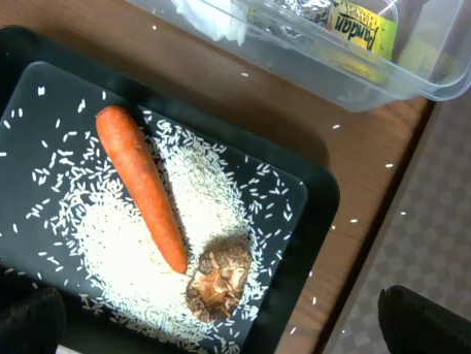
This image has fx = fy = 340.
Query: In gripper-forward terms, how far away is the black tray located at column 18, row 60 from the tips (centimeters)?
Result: around 19.4 centimeters
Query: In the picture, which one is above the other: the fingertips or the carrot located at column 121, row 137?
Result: the carrot located at column 121, row 137
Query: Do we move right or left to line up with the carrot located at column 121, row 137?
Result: left
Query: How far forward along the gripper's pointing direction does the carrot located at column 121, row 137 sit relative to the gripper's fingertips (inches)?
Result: around 6.2 inches
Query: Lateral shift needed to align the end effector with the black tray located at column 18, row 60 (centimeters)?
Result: left 15.3 centimeters
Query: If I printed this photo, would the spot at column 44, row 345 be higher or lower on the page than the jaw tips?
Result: lower
